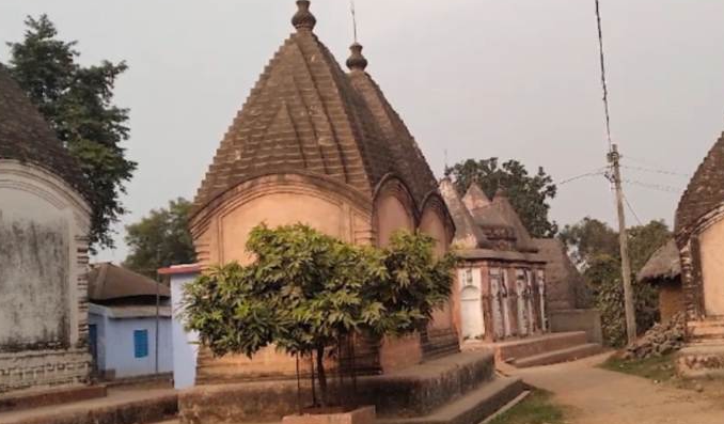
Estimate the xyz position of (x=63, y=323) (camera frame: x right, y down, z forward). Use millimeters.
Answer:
(-5197, 1934, 16135)

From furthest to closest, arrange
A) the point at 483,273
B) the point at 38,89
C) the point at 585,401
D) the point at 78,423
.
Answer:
the point at 483,273, the point at 38,89, the point at 585,401, the point at 78,423

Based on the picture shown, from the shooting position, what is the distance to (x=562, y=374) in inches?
931

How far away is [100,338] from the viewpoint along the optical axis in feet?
75.4

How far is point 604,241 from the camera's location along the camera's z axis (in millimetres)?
60914

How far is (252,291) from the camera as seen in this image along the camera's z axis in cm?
1074

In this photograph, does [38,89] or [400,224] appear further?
[38,89]

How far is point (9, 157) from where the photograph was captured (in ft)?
50.5

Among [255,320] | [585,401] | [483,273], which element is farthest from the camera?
[483,273]

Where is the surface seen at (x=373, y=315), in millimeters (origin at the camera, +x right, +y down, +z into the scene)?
(126, 1165, 10443)

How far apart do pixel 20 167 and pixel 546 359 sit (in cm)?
1901

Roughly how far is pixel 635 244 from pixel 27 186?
30.0 metres

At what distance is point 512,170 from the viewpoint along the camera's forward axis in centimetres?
5939

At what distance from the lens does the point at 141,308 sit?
965 inches

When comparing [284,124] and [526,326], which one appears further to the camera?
[526,326]

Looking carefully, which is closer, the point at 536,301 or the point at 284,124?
the point at 284,124

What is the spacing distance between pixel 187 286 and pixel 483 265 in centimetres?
1936

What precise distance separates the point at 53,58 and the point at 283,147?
1308cm

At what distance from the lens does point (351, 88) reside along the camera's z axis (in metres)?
16.1

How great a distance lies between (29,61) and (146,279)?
700 centimetres

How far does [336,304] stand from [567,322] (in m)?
28.0

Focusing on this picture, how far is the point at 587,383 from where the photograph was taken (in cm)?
2039

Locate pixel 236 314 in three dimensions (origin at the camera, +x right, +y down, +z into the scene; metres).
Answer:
(-1.43, 1.16, 10.54)
